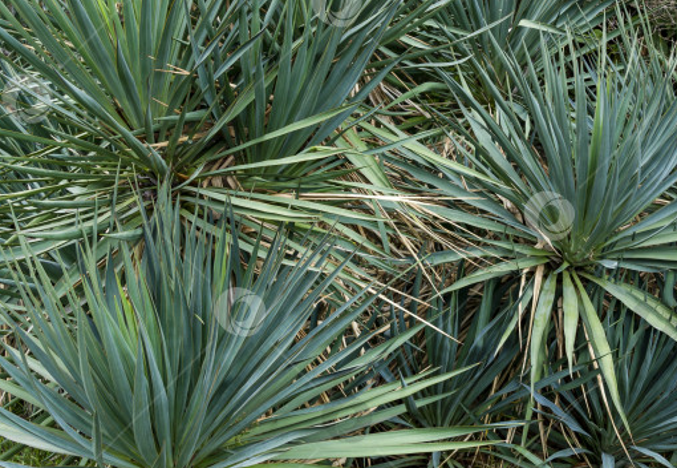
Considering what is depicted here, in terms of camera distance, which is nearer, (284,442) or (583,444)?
(284,442)

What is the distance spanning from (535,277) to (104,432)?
64.7 inches

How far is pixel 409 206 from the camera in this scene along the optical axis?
10.9ft

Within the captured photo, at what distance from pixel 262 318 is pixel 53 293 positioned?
66 cm

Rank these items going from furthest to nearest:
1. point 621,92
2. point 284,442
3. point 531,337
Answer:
point 621,92, point 531,337, point 284,442

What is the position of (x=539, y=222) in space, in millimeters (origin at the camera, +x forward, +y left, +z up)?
(3197, -757, 43)

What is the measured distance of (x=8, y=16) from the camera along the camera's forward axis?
3.00m

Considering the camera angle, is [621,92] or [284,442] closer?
[284,442]

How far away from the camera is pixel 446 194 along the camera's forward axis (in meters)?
3.41

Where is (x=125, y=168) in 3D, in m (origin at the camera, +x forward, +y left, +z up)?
(3.11, 0.79, 0.24)

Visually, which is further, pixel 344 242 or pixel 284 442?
pixel 344 242

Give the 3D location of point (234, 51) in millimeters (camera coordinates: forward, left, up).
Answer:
(3331, 414, 725)

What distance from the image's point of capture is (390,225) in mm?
3358

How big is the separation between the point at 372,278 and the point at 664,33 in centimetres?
335

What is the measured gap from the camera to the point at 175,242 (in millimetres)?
2554

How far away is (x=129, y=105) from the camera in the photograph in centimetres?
306

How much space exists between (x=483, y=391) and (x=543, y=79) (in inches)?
63.4

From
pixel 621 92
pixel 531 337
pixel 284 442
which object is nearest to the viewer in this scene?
pixel 284 442

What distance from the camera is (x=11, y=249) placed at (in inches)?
115

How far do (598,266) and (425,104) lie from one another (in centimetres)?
121

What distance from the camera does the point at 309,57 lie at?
123 inches

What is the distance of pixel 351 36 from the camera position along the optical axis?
3406 millimetres

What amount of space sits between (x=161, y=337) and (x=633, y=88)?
2.34 metres
